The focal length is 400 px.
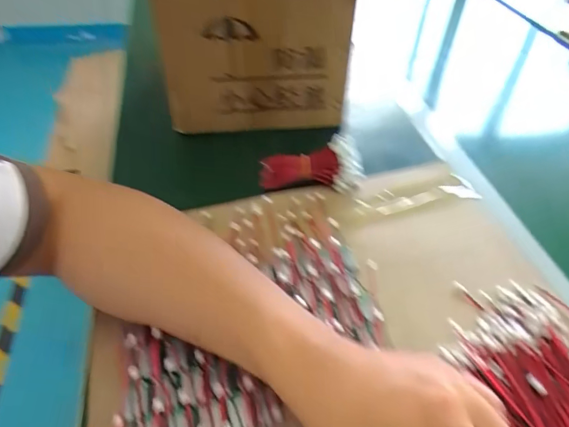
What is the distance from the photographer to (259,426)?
27.7cm

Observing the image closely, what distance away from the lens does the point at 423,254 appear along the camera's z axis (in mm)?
397

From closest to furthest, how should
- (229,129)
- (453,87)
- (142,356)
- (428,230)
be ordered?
(142,356) < (428,230) < (229,129) < (453,87)

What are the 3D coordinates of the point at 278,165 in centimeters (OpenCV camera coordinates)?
(-0.6, -5.5, 45.3)

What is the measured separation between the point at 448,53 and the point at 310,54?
0.92 metres

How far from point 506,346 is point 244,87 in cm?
38.1

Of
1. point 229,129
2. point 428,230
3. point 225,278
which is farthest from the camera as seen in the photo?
point 229,129

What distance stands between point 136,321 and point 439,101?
4.263 ft

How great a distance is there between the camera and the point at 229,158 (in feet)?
1.74

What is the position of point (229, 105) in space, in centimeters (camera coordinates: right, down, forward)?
(-6.6, -13.3, 50.0)

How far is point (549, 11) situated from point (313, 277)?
1367 millimetres

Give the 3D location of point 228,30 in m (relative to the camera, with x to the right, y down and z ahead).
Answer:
(-0.058, -0.193, 0.431)

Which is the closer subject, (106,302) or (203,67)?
(106,302)

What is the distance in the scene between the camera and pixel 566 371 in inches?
11.26

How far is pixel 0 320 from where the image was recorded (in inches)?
44.74

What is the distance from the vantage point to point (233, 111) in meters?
0.51

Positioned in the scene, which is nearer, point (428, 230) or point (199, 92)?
point (428, 230)

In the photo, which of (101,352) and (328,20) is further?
(328,20)

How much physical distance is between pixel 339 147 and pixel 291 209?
85 millimetres

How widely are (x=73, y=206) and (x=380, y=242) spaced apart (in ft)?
0.90

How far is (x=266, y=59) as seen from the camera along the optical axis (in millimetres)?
453

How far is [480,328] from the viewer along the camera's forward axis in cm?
32.7

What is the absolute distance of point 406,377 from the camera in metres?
0.22
